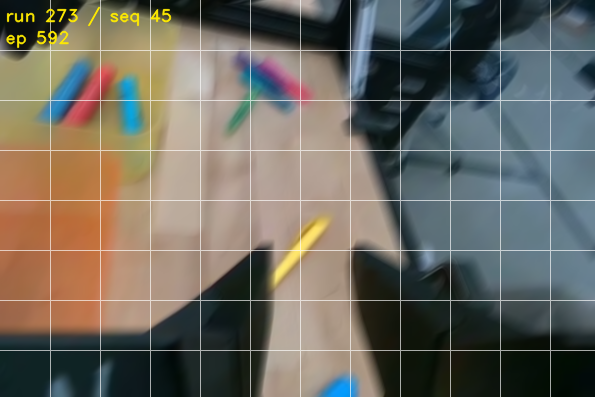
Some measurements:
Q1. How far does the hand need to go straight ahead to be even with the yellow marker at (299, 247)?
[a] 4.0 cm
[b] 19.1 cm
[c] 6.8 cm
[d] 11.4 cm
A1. [b] 19.1 cm

